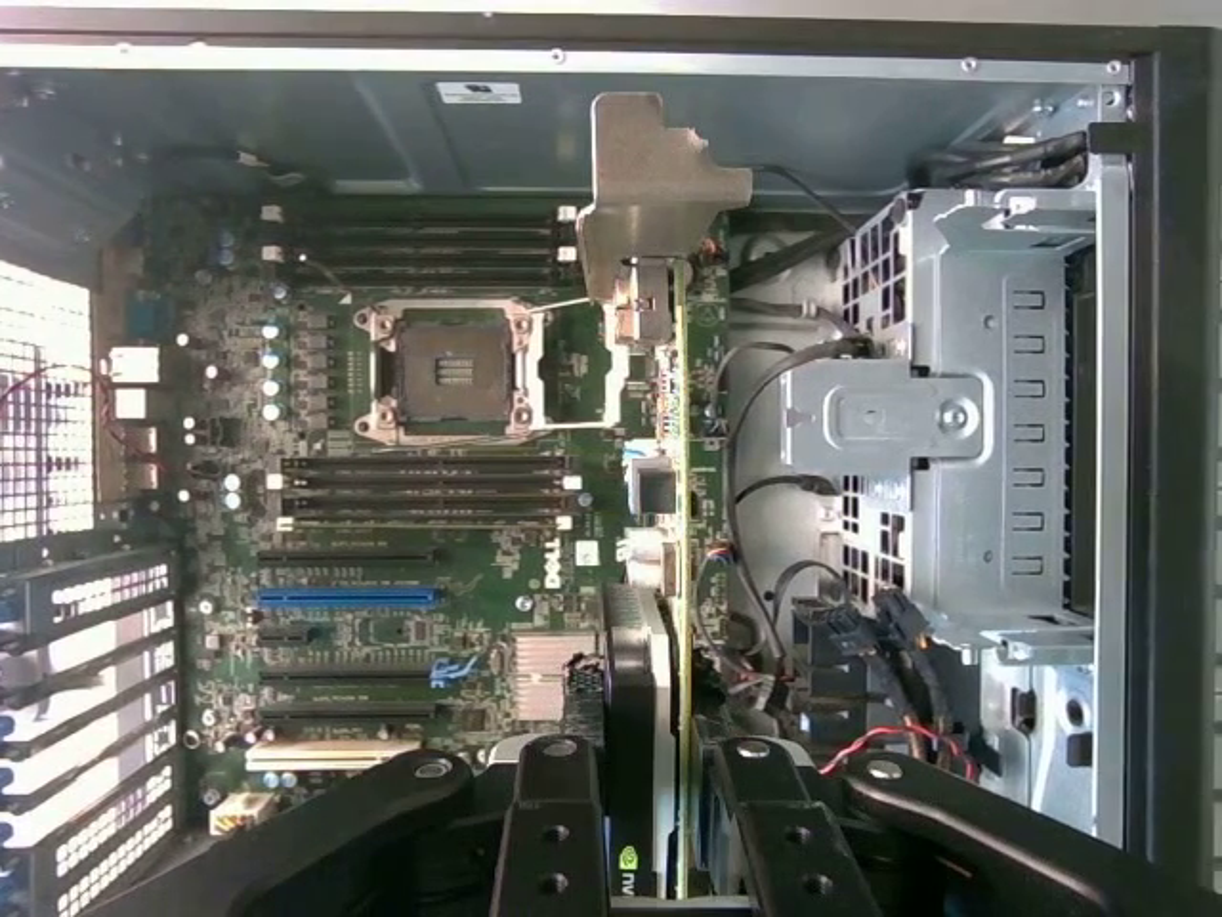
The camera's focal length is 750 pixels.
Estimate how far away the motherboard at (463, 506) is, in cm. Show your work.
True span ≈ 28.1 cm
Edge pixels: (176, 515), (720, 499)
Span in the image = √((720 − 176)² + (515 − 499)²) = 544 px
Distance = focal length × true span ÷ span in the image = 750 × 28.1 ÷ 544 = 38.7 cm
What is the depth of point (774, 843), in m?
0.08
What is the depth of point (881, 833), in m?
0.10
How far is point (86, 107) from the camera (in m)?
0.28
